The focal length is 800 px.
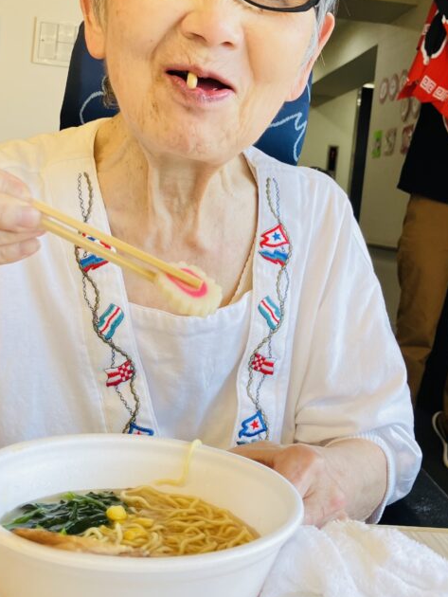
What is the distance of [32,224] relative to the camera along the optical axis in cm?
65

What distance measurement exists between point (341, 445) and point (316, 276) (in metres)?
0.28

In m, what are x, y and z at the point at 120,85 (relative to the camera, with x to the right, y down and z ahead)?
(-0.13, -0.27, 1.01)

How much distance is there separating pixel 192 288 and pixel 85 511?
0.22 metres

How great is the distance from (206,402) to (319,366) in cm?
18

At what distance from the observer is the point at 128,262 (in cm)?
71

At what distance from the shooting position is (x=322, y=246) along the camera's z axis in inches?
50.4

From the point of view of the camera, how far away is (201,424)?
1.20 meters

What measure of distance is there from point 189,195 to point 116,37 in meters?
0.25

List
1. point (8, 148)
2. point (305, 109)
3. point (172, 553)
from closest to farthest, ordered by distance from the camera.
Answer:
1. point (172, 553)
2. point (8, 148)
3. point (305, 109)

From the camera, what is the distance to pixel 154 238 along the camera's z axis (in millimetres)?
1159

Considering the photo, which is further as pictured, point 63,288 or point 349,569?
point 63,288

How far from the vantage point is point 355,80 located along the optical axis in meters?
8.56

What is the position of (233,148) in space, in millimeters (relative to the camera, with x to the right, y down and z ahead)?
(12, -192, 1015)

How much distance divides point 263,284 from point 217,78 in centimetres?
35

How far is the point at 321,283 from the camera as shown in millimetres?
1255

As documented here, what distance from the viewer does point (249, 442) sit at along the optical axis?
3.87 ft

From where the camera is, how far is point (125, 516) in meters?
0.70

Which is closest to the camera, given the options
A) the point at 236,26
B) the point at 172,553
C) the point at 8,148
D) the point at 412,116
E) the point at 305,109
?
the point at 172,553

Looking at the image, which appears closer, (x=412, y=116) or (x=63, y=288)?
(x=63, y=288)

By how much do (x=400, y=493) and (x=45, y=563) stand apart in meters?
0.75

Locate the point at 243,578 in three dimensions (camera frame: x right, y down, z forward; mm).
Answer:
(13, 187, 551)

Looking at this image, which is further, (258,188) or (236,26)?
(258,188)
